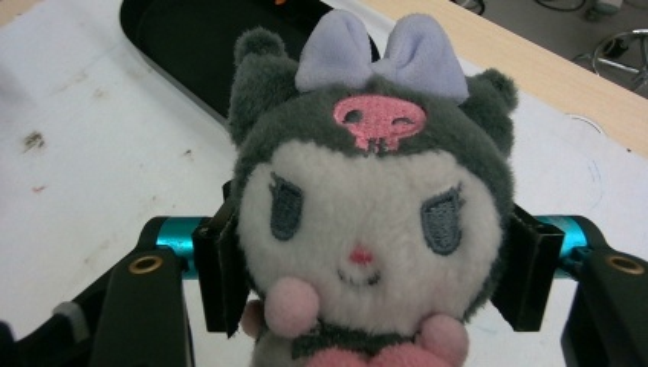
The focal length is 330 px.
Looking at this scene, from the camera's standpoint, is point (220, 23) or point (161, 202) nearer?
point (161, 202)

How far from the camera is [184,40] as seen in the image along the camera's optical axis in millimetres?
356

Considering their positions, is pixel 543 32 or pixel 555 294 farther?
pixel 543 32

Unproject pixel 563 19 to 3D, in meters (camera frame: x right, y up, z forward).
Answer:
(0.848, 0.580, 1.167)

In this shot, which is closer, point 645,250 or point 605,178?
point 645,250

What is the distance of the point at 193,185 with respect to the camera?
288 millimetres

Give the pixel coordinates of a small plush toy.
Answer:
(367, 207)

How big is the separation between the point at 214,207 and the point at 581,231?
0.834 feet

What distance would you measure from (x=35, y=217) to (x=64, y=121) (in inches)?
3.90

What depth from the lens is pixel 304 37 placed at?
0.35 meters

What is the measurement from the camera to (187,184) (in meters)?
0.29

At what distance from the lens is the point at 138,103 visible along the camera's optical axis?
0.33 m

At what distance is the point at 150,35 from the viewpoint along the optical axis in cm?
36.1

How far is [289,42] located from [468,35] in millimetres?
195

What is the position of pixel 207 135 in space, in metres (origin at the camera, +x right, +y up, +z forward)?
(-0.108, 0.044, 0.308)

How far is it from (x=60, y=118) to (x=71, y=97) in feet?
0.09

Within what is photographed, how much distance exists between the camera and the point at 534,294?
0.07 metres

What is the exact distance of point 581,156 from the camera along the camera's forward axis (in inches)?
10.93
